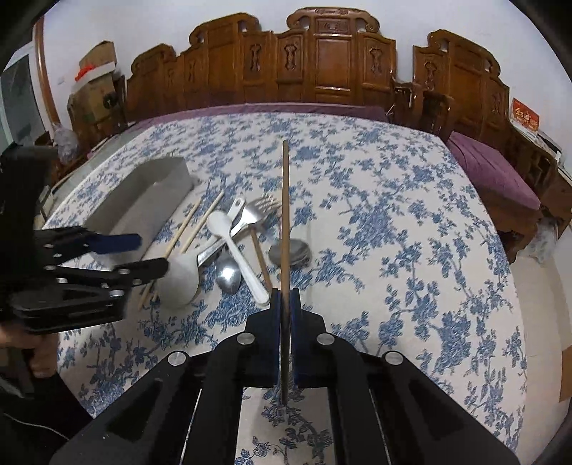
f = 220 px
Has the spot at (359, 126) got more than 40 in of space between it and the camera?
nope

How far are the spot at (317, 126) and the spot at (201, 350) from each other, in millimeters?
Close to 539 mm.

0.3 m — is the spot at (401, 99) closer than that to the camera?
nope

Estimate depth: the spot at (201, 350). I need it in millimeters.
About 180 mm.

